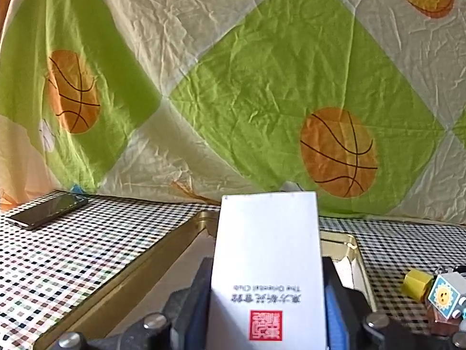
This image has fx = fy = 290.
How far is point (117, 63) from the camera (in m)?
0.448
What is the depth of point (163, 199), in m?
0.527
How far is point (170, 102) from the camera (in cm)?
48.0
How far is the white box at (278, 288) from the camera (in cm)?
10.1
